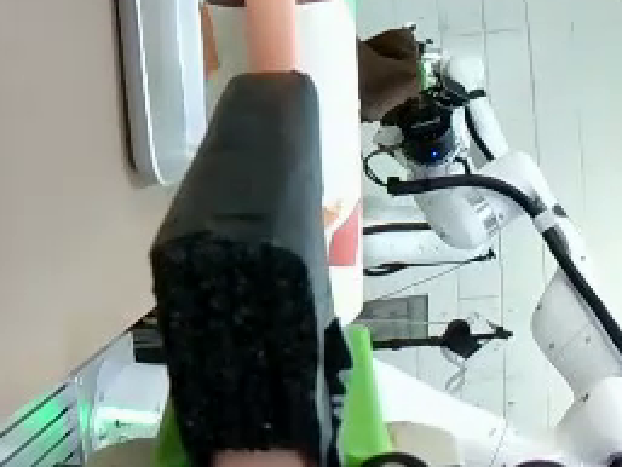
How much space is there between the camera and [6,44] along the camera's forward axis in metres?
0.592

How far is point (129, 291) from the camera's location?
86.7 cm

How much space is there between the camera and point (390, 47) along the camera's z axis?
1.100 m

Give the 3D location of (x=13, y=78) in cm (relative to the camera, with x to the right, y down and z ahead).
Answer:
(-21.8, -11.2, 60.7)

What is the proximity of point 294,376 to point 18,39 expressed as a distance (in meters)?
0.580

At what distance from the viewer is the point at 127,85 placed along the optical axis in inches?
34.66

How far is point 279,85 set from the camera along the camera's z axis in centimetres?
14.9

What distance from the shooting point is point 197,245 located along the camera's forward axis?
97 millimetres

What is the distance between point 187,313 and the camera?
9.9 centimetres

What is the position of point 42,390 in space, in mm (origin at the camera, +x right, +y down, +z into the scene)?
(-202, 122, 638)

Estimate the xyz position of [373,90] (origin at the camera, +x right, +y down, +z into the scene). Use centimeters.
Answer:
(8.0, -17.7, 108.0)

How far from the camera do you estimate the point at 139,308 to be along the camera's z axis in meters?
0.903

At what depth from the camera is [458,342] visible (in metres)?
2.751

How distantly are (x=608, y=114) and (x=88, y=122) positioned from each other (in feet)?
12.130
